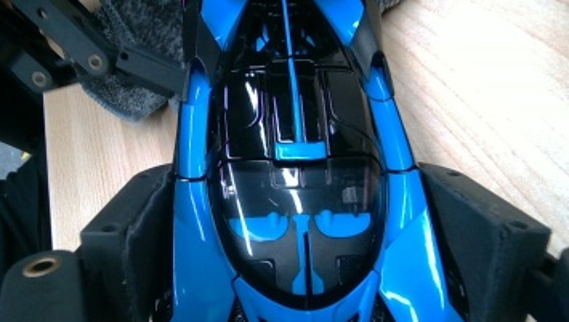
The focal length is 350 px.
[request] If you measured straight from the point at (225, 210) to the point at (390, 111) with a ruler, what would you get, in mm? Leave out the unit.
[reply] 47
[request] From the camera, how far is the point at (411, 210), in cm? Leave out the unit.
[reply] 8.0
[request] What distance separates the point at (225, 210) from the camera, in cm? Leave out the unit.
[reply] 7.8
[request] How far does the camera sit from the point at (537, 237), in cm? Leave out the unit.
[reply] 6.3
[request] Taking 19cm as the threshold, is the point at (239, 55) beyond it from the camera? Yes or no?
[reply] no
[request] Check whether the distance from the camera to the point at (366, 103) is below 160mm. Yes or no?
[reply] yes
